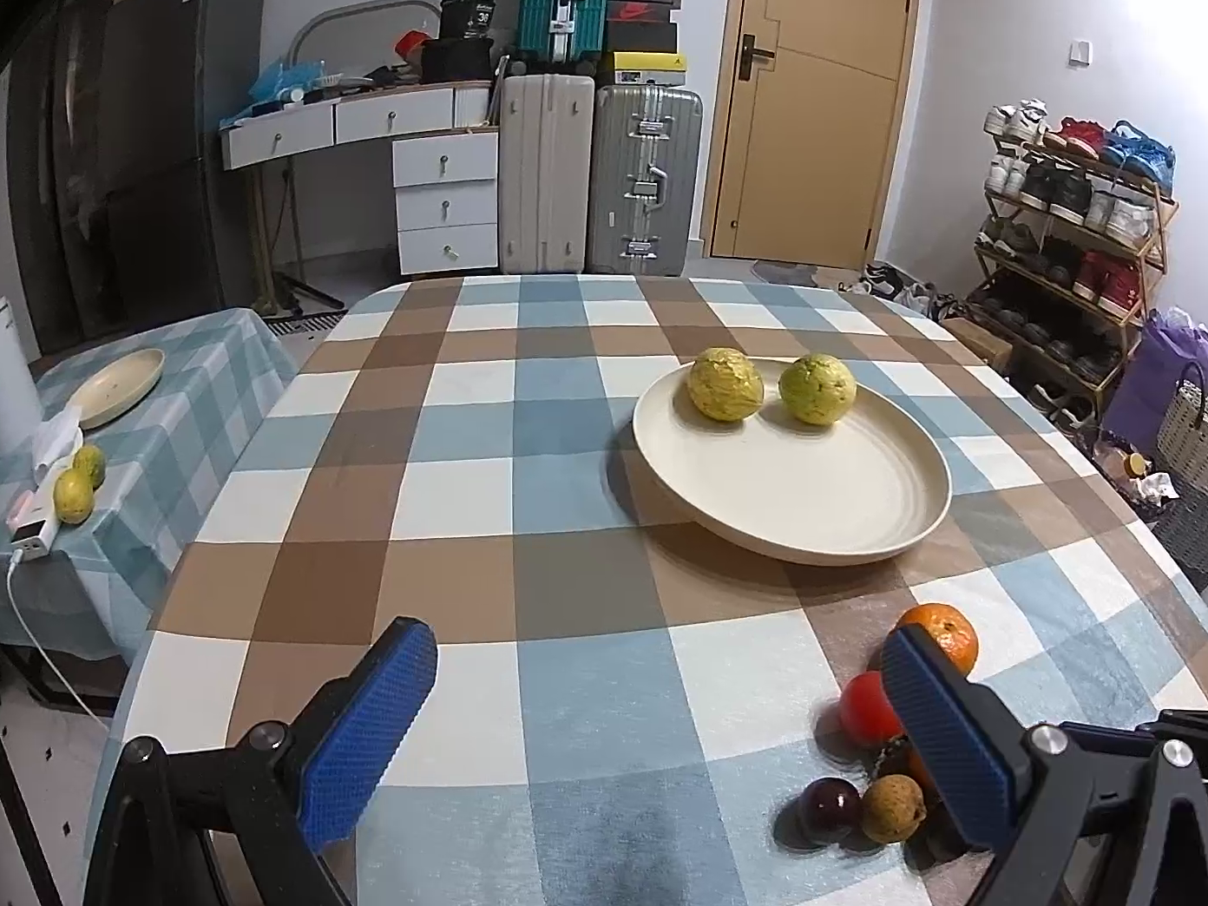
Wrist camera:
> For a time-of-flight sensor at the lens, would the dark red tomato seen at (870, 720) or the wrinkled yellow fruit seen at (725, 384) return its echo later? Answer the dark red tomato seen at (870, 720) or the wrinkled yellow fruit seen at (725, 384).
the wrinkled yellow fruit
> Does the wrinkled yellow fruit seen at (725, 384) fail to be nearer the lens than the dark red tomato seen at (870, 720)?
yes
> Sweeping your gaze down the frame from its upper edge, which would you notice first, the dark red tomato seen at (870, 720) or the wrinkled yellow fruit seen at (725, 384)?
the wrinkled yellow fruit
